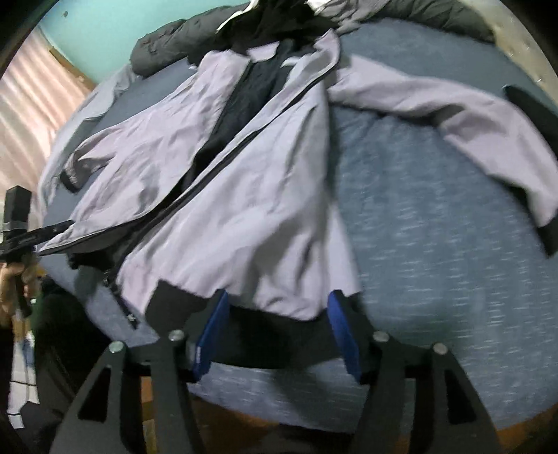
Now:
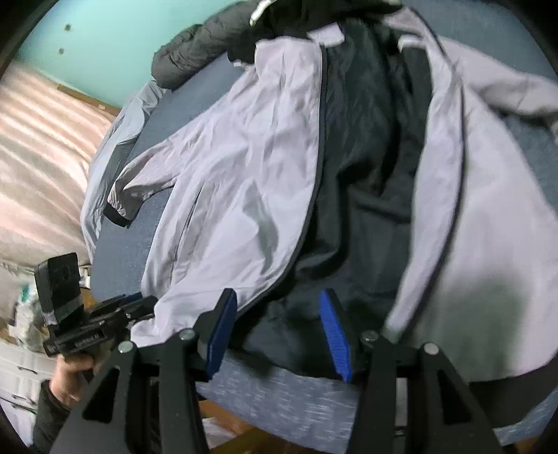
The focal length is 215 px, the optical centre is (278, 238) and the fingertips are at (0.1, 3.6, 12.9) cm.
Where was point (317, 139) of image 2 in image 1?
[209, 134]
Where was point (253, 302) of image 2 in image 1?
[121, 228]
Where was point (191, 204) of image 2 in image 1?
[114, 172]
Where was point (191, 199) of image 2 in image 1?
[117, 169]
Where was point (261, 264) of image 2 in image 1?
[136, 209]
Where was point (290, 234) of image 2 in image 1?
[162, 195]
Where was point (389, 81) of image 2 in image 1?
[268, 93]
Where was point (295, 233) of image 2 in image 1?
[165, 194]
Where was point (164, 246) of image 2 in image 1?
[89, 198]
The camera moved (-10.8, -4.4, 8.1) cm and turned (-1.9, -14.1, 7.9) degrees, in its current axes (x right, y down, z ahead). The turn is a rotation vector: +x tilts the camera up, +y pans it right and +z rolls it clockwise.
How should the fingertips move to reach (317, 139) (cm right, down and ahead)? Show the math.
Match in image 1: (209, 134)
Lens distortion: too large to triangulate
Estimated depth ≈ 23.4 cm
Right of the camera ≈ 4.6 cm
Down from the camera ≈ -11.7 cm
Offset = (right, down, depth) - fingertips = (4.6, -11.7, 23.4) - (0.1, 3.6, 12.9) = (4.5, -15.3, 10.5) cm
Between the fingers? no
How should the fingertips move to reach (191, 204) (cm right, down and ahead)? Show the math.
Match in image 1: (114, 172)
Lens distortion: too large to triangulate
Estimated depth ≈ 26.9 cm
Right of the camera ≈ -11.6 cm
Down from the camera ≈ -4.5 cm
Offset = (right, down, depth) - fingertips = (-11.6, -4.5, 26.9) - (0.1, 3.6, 12.9) = (-11.7, -8.1, 14.0) cm
Between the fingers? no
